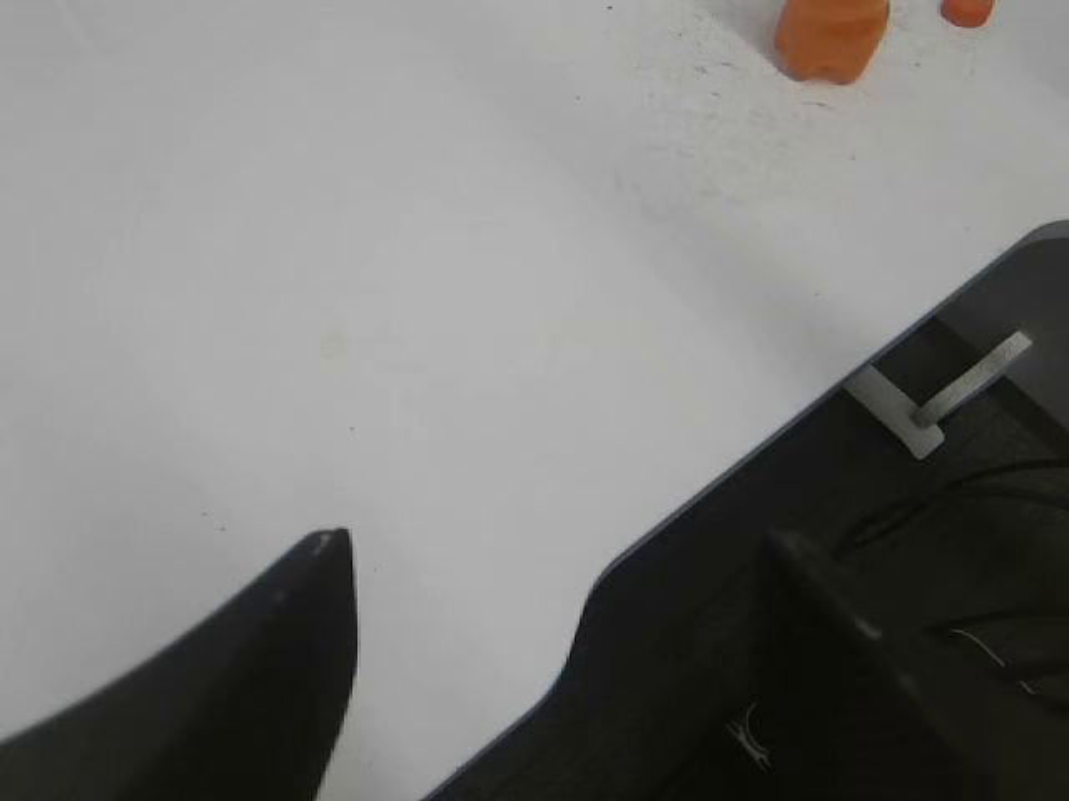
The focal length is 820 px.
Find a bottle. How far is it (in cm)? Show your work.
Pixel: (825, 37)
Opposite edges: (775, 41), (879, 41)
Apparent size = 879 - 775 = 104 px
Real size ≈ 5.8 cm
Distance from the camera = focal length * real size / apparent size = 820 * 5.8 / 104 = 45.7 cm
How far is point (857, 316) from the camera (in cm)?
40.6
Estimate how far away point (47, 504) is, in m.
0.352
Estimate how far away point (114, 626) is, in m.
0.326
